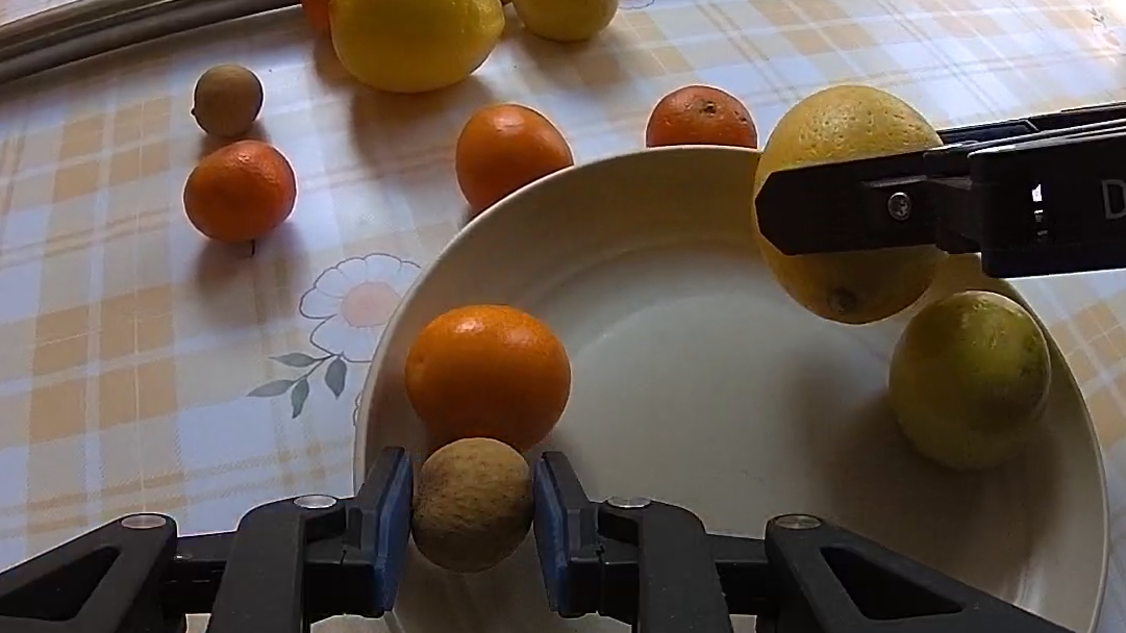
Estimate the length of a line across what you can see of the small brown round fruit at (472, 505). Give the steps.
True span ≈ 2.5 cm
Edge pixels: (472, 438), (472, 573)
Span in pixels = 573 - 438 = 135 px
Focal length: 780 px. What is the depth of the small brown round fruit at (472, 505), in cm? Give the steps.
Distance = focal length · true span / span in pixels = 780 · 2.5 / 135 = 14.4 cm
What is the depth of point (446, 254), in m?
0.202
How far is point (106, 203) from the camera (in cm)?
26.0
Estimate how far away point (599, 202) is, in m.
0.225
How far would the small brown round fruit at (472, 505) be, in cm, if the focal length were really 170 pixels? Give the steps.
Distance = focal length · true span / span in pixels = 170 · 2.5 / 135 = 3.1 cm
